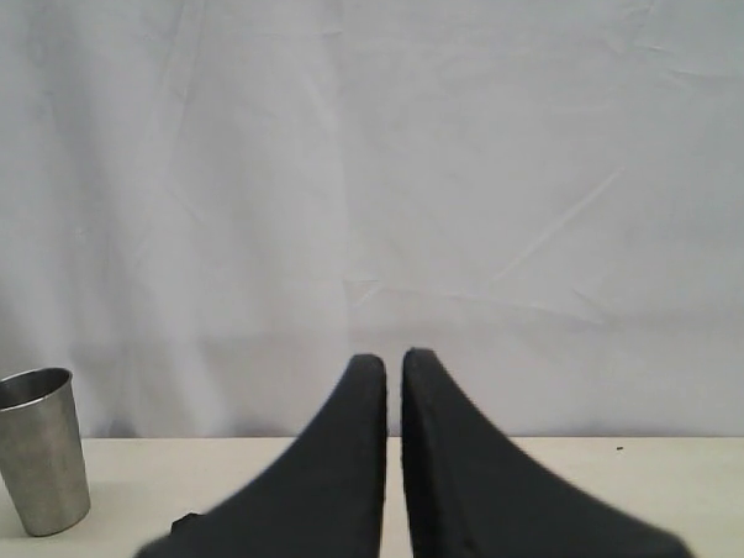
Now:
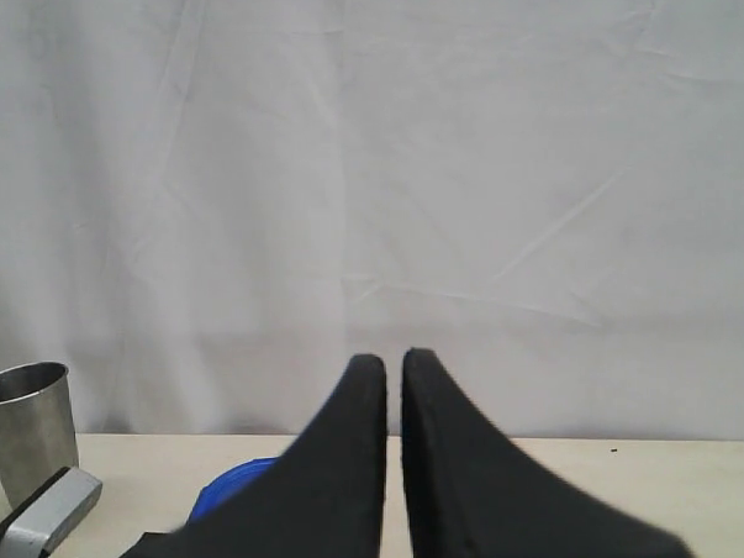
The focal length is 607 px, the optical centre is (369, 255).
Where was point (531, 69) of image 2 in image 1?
[529, 68]
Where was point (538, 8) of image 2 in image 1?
[536, 6]
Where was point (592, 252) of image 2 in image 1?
[594, 250]
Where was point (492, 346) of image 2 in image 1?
[495, 345]
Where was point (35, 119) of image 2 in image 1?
[35, 125]
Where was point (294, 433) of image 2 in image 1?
[295, 435]
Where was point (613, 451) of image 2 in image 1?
[619, 449]
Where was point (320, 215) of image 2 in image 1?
[321, 217]
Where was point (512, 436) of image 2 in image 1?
[513, 435]
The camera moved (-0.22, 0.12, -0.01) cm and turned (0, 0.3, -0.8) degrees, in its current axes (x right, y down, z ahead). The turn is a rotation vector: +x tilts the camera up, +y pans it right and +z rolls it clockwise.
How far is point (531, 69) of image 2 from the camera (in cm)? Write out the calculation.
Same point in image 1: (529, 68)
Lens distortion: small
Corrected for the turn = (529, 68) rotated by (0, -0.3, 0.8) degrees = (528, 70)
Parallax in x = 528 − 531 = -3 px, too small to triangulate
Depth ≈ 59.6 cm
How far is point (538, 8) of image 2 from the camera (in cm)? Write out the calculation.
Same point in image 1: (536, 6)
Lens distortion: small
Corrected for the turn = (536, 6) rotated by (0, -0.3, 0.8) degrees = (536, 9)
Parallax in x = 536 − 538 = -2 px, too small to triangulate
Depth ≈ 58.0 cm
